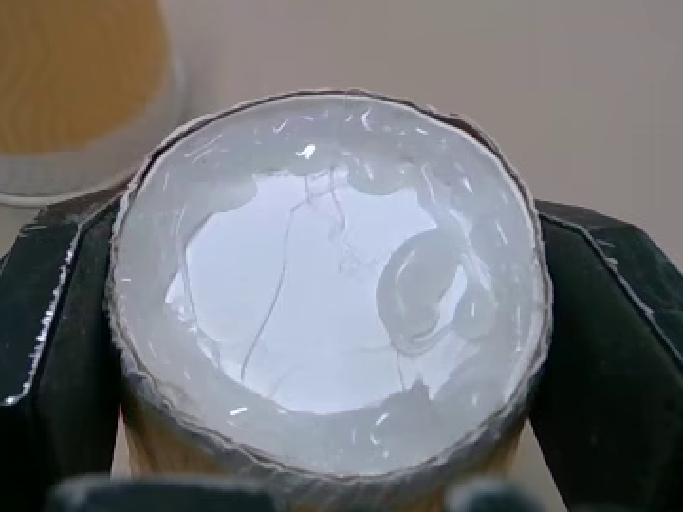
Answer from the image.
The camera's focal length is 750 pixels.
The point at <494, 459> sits 8 centimetres from the camera.
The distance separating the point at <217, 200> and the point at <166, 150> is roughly 1 centimetre.
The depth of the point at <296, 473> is 7 centimetres.
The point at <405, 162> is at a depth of 9 centimetres.
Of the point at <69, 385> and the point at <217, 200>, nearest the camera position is the point at <69, 385>.
